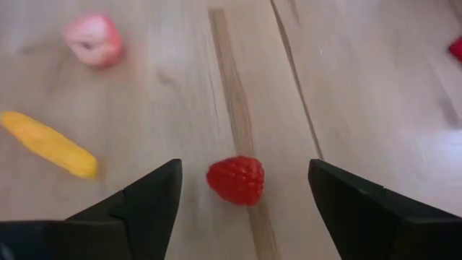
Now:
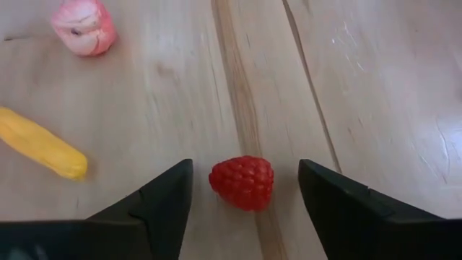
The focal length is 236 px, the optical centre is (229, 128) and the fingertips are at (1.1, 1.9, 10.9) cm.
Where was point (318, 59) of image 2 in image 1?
[308, 69]
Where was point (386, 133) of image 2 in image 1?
[369, 139]
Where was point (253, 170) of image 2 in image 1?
[245, 168]
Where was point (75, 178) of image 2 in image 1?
[87, 177]
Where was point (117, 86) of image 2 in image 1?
[123, 93]
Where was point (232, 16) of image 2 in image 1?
[228, 29]
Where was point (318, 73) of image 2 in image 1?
[308, 82]
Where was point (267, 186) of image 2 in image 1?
[258, 183]
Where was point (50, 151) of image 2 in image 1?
[64, 153]
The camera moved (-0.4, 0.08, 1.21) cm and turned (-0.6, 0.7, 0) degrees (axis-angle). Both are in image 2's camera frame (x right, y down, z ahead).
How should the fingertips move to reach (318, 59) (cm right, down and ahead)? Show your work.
Match in image 1: (308, 69)
Lens distortion: small
With the camera's turn undone = (308, 69) rotated by (0.6, -0.7, 0) degrees = (305, 67)
Disparity in x = 305 - 318 = -13 px
Pixels from centre = 305 - 229 = 76 px
Depth = (focal length * move right - pixels from centre * move ahead) / disparity = (236 * (-0.4) - 76 * 1.21) / (-13) = (-94.4 - 91.96) / (-13) = -186.36 / (-13) = 14.3 cm
Right of the camera = (x - centre x) * depth / focal length = (318 - 229) * 14.3 / 236 = 5.4 cm
Down from the camera = (y - centre y) * depth / focal length = (59 - 128) * 14.3 / 236 = -4.2 cm
Offset = (right, down, depth) - fingertips = (5.4, -4.2, 14.3) - (1.1, 1.9, 10.9) = (4.3, -6.1, 3.4) cm
Between the fingers? no
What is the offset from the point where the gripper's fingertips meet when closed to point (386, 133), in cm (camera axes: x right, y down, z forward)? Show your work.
Match in image 1: (369, 139)
Lens distortion: small
With the camera's turn undone = (369, 139) rotated by (0.6, -0.7, 0) degrees = (365, 136)
Disparity in x = 365 - 386 = -21 px
Pixels from centre = 365 - 229 = 136 px
Depth = (focal length * move right - pixels from centre * move ahead) / disparity = (236 * (-0.4) - 136 * 1.21) / (-21) = (-94.4 - 164.56) / (-21) = -258.96 / (-21) = 12.3 cm
Right of the camera = (x - centre x) * depth / focal length = (386 - 229) * 12.3 / 236 = 8.2 cm
Down from the camera = (y - centre y) * depth / focal length = (133 - 128) * 12.3 / 236 = 0.3 cm
Offset = (right, down, depth) - fingertips = (8.2, 0.3, 12.3) - (1.1, 1.9, 10.9) = (7.1, -1.6, 1.4) cm
Between the fingers? no
